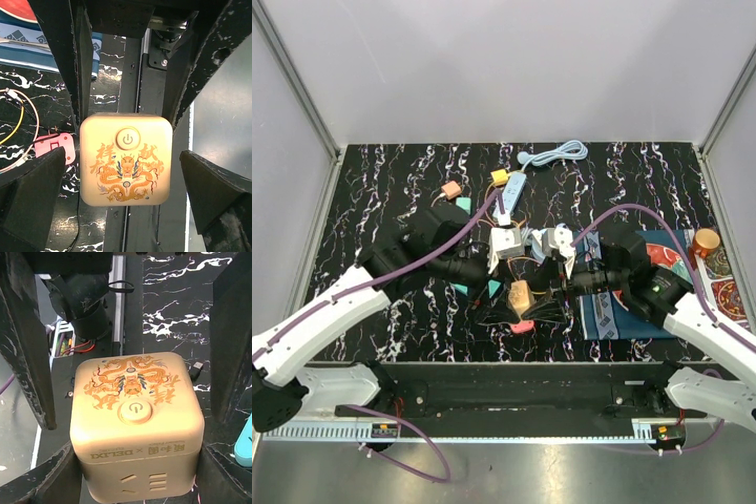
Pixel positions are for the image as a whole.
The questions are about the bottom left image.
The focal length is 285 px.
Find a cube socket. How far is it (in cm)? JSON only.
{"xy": [138, 420], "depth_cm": 11.4}
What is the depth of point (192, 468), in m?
0.134
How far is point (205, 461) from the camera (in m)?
0.116
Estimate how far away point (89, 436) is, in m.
0.113
